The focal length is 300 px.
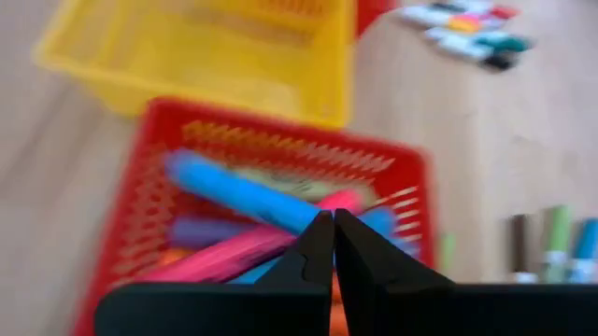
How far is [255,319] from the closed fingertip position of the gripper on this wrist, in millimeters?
75

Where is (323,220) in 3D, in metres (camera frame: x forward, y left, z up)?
(0.095, -0.007, -0.016)

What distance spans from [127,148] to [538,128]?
35.8cm

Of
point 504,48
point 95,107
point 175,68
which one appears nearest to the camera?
point 95,107

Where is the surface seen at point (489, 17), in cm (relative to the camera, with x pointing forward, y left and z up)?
(32.8, -20.5, 16.7)

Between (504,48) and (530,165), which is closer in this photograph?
(530,165)

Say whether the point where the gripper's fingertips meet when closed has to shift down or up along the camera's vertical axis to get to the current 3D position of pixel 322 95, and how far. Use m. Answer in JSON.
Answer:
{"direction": "up", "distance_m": 0.068}

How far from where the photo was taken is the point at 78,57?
164 mm

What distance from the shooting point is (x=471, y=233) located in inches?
8.92

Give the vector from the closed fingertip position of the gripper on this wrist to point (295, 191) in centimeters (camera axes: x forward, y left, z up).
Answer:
(8.4, 1.4, 0.4)

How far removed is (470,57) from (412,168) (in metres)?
0.201

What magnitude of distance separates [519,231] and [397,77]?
0.159 meters

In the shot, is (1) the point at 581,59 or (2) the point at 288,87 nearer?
(2) the point at 288,87

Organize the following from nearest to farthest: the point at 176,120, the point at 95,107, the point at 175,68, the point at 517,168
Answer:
the point at 176,120 → the point at 95,107 → the point at 175,68 → the point at 517,168

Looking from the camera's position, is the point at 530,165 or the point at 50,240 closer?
the point at 50,240

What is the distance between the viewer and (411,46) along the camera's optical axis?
0.290m

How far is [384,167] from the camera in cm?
18.4

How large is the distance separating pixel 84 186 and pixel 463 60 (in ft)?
1.111

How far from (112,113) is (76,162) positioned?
3.7 cm

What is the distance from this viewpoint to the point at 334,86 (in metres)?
0.182

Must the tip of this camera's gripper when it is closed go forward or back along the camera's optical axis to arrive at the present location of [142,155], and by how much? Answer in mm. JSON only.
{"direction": "forward", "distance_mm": 27}

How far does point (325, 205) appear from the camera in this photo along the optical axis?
0.156 meters

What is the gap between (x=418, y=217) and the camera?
0.162m

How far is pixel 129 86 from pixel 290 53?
128mm

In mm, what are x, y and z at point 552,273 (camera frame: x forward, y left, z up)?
(228, -191, -79)

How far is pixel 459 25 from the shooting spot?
0.299m

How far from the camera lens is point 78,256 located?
0.514ft
